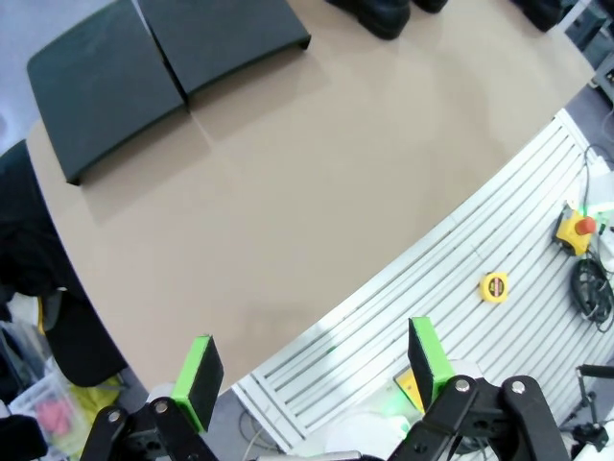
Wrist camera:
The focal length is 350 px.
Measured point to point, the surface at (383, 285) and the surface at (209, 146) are 38.8 cm apart.
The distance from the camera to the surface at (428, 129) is 53.9 cm.
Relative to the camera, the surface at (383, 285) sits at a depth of 63.0 cm.
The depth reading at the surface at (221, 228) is 48.8 cm.
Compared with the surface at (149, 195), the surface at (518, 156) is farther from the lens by 20.7 cm.
